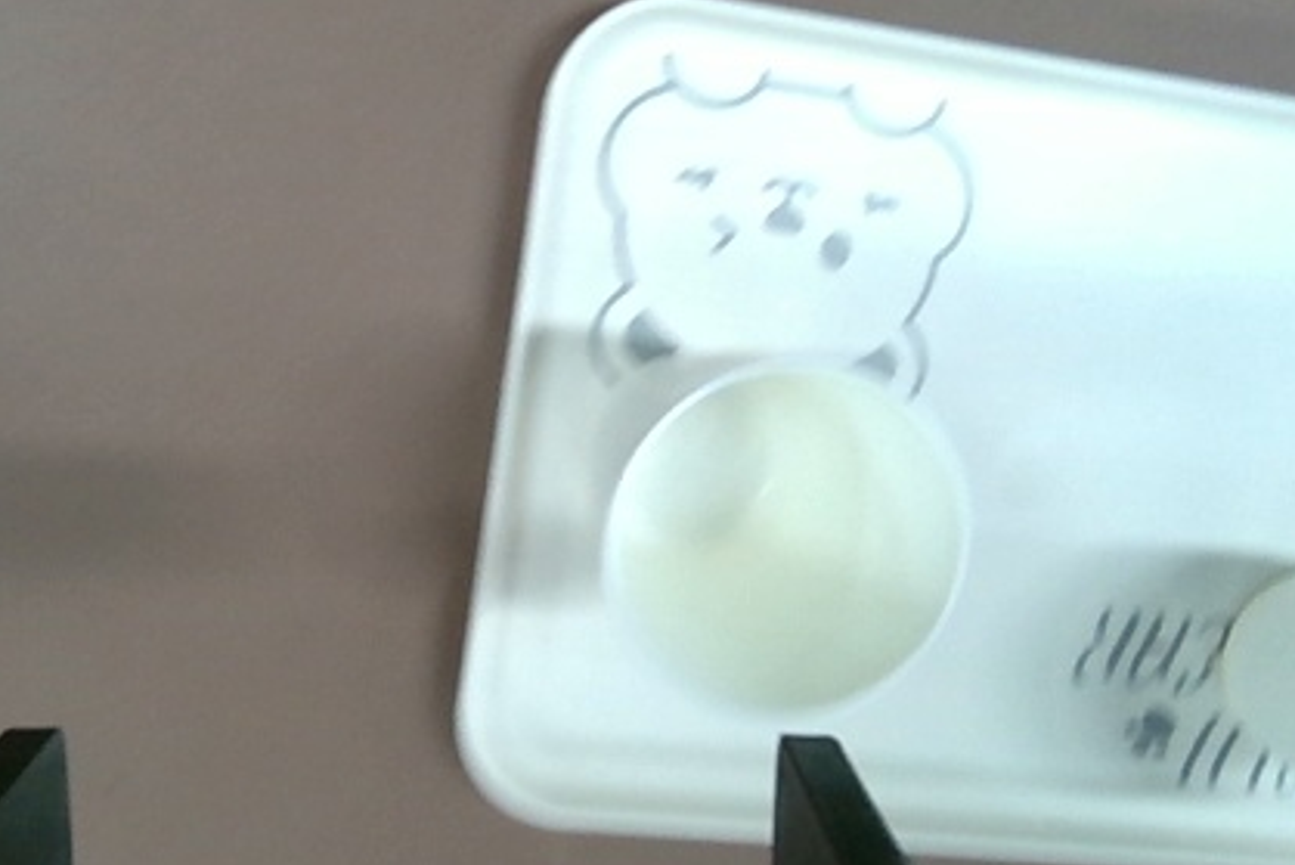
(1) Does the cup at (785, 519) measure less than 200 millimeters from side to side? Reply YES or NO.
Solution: YES
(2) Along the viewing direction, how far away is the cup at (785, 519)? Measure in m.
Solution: around 0.327 meters
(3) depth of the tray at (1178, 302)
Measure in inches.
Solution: around 13.2 inches
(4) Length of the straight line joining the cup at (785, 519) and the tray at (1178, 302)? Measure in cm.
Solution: around 12.7 centimeters
